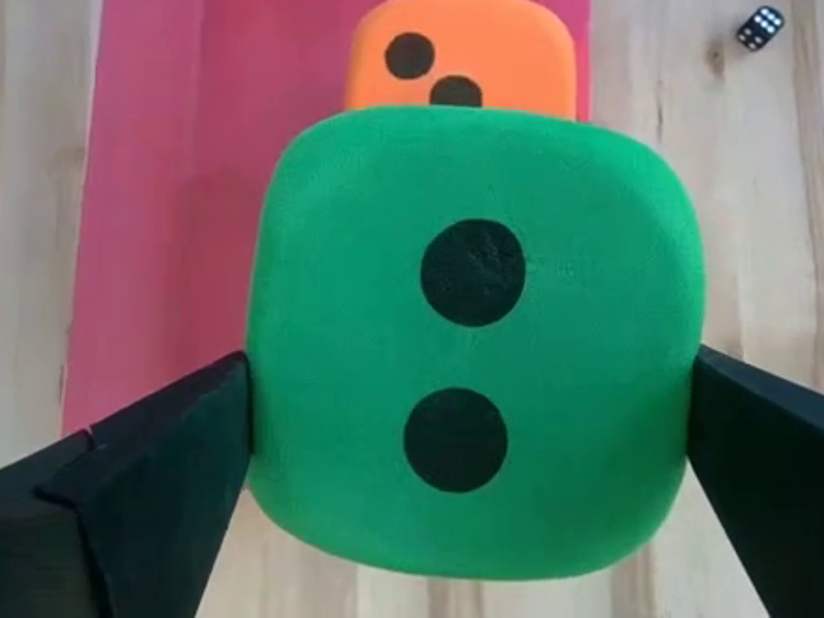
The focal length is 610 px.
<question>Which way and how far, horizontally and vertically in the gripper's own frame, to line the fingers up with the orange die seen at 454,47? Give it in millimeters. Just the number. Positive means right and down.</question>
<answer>1, -56</answer>
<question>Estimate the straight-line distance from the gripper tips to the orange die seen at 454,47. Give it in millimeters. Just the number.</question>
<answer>138</answer>
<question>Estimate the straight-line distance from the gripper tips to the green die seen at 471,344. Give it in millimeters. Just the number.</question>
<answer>14</answer>
